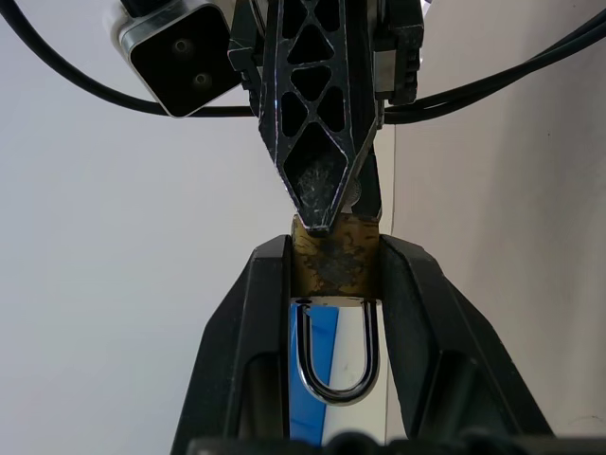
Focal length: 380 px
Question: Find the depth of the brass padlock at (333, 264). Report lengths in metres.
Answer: Around 0.089 m.

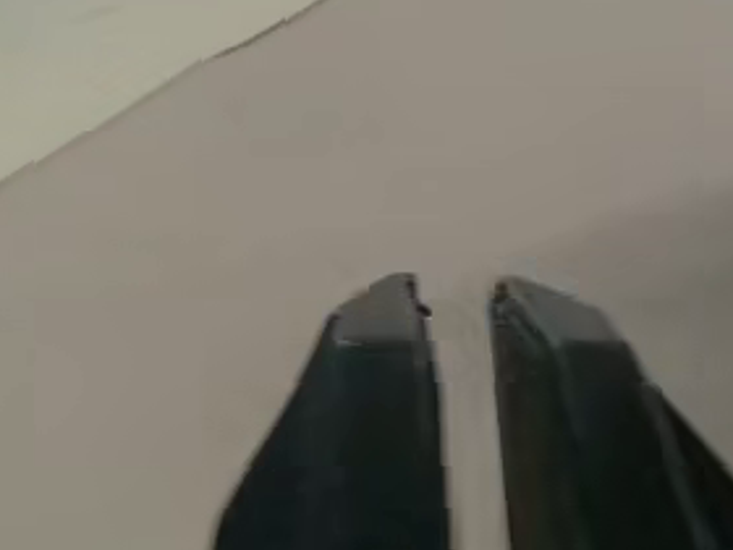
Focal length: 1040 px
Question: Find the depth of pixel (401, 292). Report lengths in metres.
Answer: Around 0.091 m.

